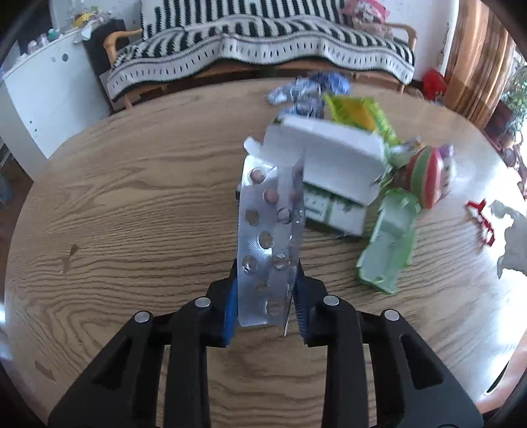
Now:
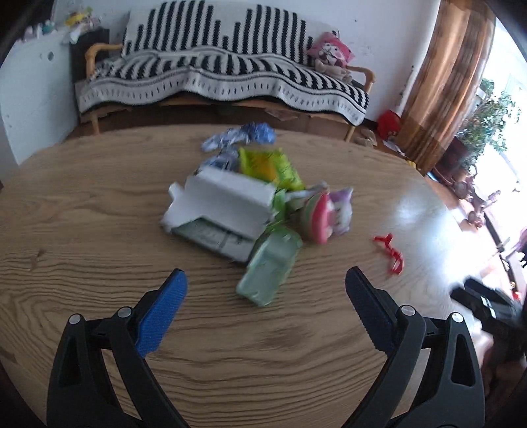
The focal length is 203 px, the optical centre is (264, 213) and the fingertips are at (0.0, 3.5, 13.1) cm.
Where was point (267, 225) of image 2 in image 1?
[379, 186]
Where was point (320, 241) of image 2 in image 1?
[431, 206]
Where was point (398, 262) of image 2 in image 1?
[490, 232]
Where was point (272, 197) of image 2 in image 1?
[382, 148]
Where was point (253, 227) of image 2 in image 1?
[363, 189]
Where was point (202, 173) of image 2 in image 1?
[286, 121]
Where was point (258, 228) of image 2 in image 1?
[368, 190]
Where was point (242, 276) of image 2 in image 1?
[357, 254]
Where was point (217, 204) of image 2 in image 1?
[314, 161]
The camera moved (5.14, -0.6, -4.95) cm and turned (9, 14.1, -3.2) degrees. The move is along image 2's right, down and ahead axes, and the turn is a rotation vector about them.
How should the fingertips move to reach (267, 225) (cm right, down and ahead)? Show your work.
Same point in image 1: (379, 186)
Lens distortion: too large to triangulate
Depth by eye ≈ 20.9 cm
Right of the camera = (x - centre x) · depth / focal length = (267 - 264) · 20.9 / 203 = 0.3 cm
Down from the camera = (y - centre y) · depth / focal length = (225 - 213) · 20.9 / 203 = 1.2 cm
Offset = (right, down, depth) - fingertips = (0.3, 1.2, 20.9) - (0.0, 3.5, 13.1) = (0.3, -2.3, 7.8) cm
Between the fingers? no
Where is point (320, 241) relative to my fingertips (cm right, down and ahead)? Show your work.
Same point in image 1: (431, 206)
Lens distortion: too large to triangulate
Depth by eye ≈ 22.0 cm
Right of the camera ≈ 6.3 cm
Down from the camera ≈ 3.2 cm
Offset = (right, down, depth) - fingertips = (6.3, 3.2, 22.0) - (0.0, 3.5, 13.1) = (6.3, -0.3, 8.9) cm
Between the fingers? no
